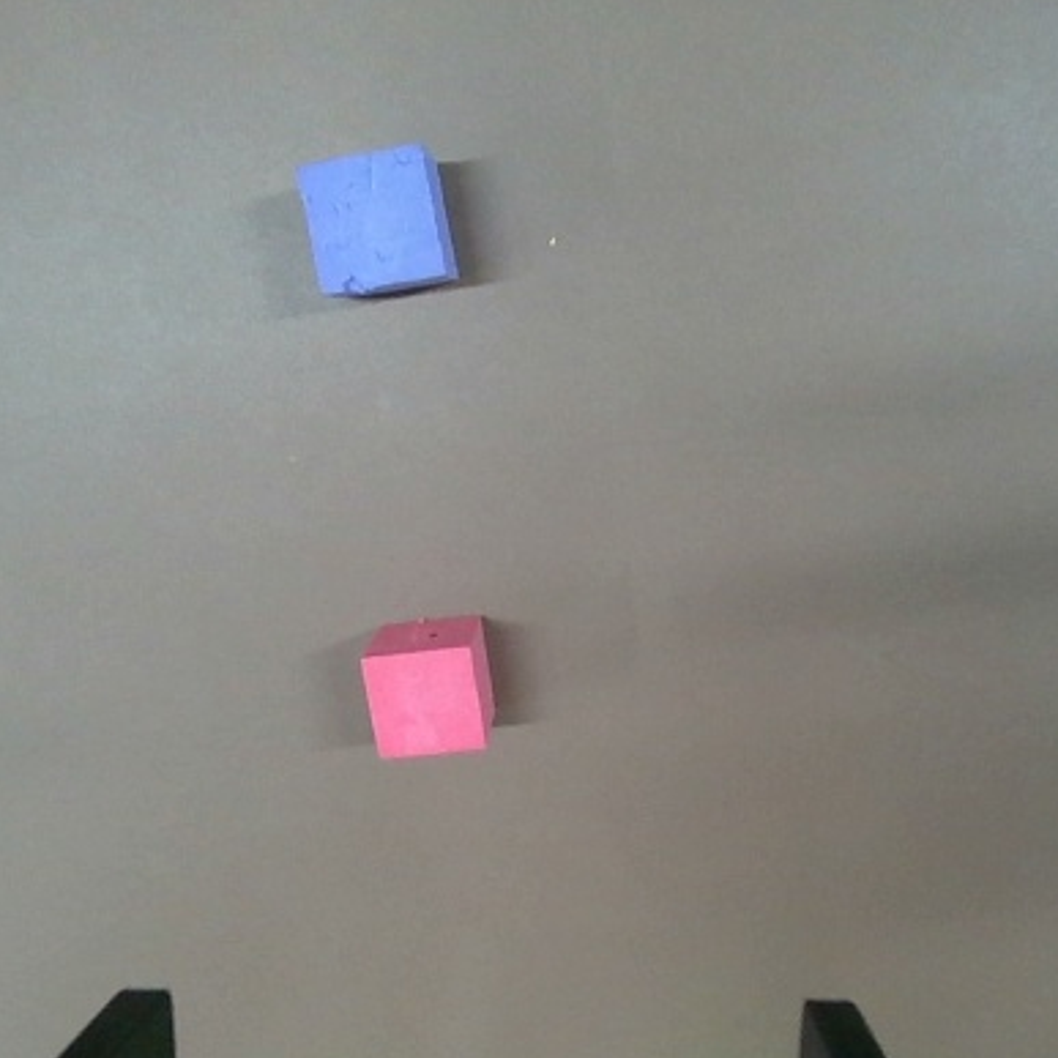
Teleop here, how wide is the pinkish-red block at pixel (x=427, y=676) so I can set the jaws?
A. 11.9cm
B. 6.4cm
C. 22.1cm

B

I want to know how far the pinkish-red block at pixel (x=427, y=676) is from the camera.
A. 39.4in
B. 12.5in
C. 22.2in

C

